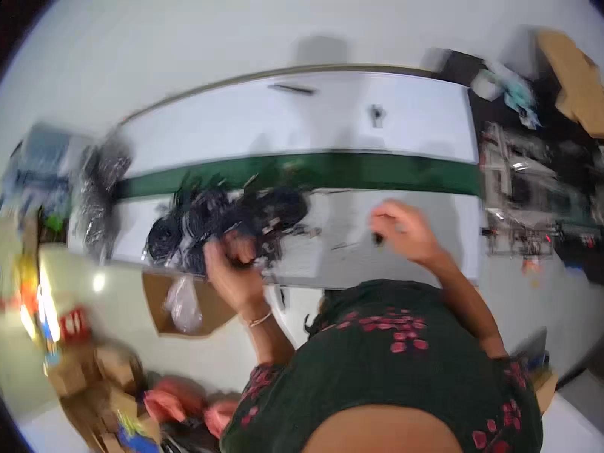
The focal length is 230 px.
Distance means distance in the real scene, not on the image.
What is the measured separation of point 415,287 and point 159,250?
681 mm

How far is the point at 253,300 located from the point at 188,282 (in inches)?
30.03

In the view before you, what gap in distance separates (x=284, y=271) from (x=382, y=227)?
0.283 m

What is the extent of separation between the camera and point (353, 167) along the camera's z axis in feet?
1.798

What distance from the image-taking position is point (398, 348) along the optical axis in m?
0.218

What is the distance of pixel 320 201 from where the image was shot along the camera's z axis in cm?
54.4

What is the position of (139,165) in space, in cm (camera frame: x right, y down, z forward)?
(-60.2, -23.1, 68.5)

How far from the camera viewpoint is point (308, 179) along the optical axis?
54.8cm

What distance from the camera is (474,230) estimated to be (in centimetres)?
45.9

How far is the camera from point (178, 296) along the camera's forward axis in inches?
35.77

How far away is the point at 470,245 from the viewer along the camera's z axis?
0.466 m

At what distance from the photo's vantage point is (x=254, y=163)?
0.579 meters

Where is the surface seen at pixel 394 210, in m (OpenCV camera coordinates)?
(0.130, -0.023, 0.312)

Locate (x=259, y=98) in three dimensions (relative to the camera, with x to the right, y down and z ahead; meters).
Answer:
(-0.120, -0.344, 0.558)

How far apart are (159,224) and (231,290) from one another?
1.495ft

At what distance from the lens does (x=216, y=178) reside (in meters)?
0.596
